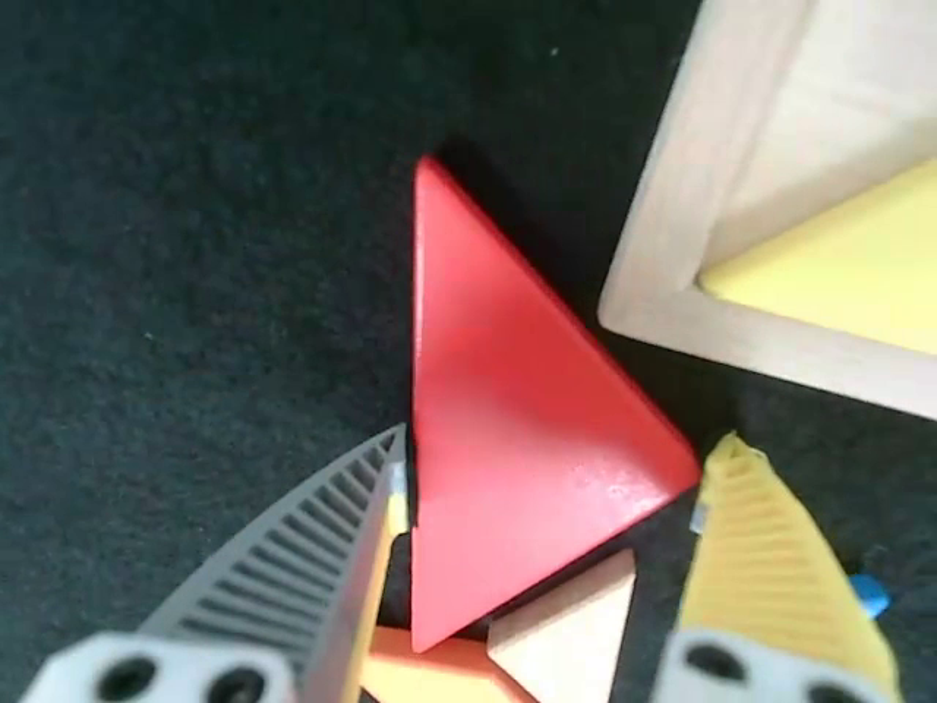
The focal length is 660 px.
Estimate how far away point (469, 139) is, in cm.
9.6
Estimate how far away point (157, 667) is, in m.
0.070
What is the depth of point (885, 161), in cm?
8.8
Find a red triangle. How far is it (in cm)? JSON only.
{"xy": [498, 412], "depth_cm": 10.8}
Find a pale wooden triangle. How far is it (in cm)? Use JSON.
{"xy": [571, 631], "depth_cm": 12.5}
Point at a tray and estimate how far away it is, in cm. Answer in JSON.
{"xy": [659, 280], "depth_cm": 9.6}
